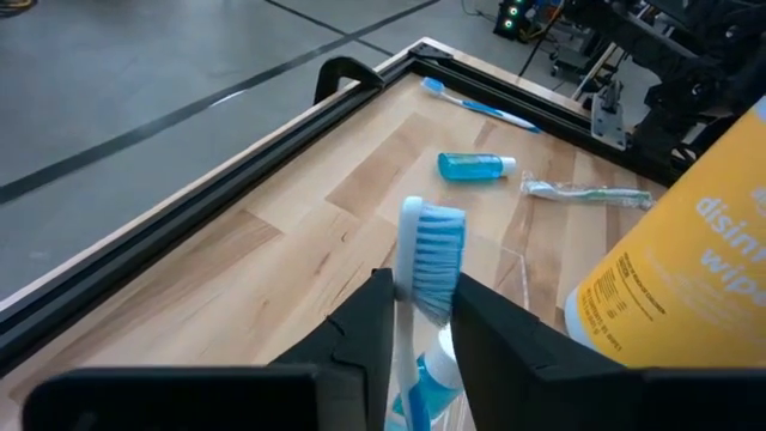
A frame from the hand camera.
**Question:** In the gripper's own coordinates, how far up or down is the blue toothbrush at column 433, row 254 from its approach axis, in cm?
**Answer:** Up: 1.2 centimeters

**Question:** Work out how far the blue toothbrush at column 433, row 254 is from the camera's viewpoint. [cm]
**Answer:** About 10.2 centimeters

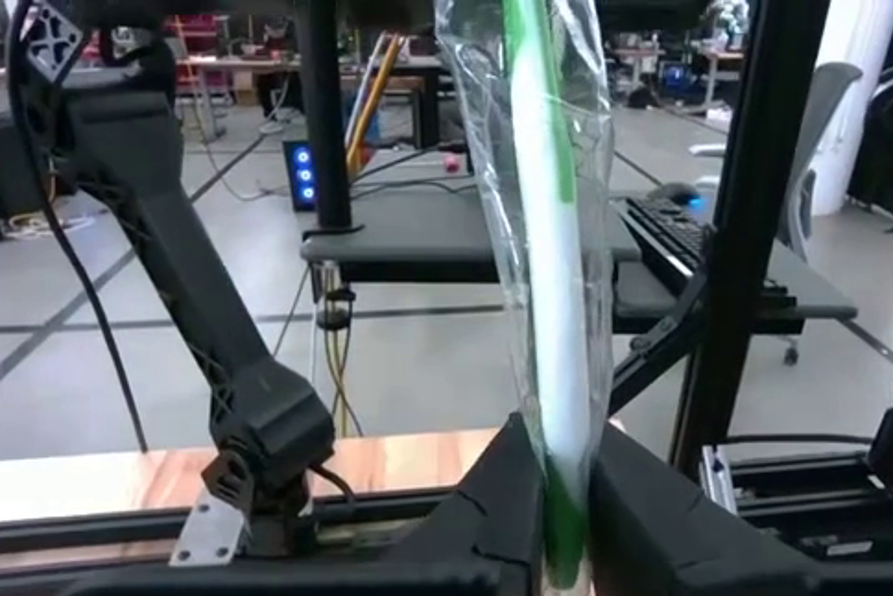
**Question:** In the gripper's own coordinates, how far up or down is the wrapped toothbrush at column 550, row 222 from its approach axis, in cm?
**Answer:** Up: 4.1 centimeters

**Question:** Work out how far the wrapped toothbrush at column 550, row 222 is from the camera's viewpoint. [cm]
**Answer:** About 8.9 centimeters

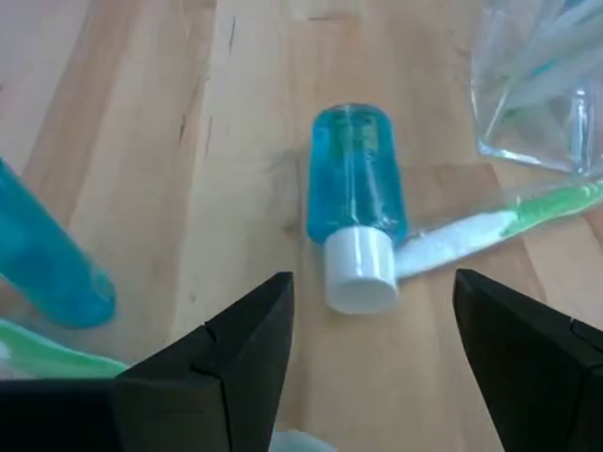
**Question:** In the gripper's own coordinates, how far up or down is the blue bottle at column 348, row 176 from its approach axis, in cm?
**Answer:** Up: 2.0 centimeters

**Question:** Work out how far the toothbrush at column 547, row 206 is from the camera's viewpoint. [cm]
**Answer:** About 17.2 centimeters

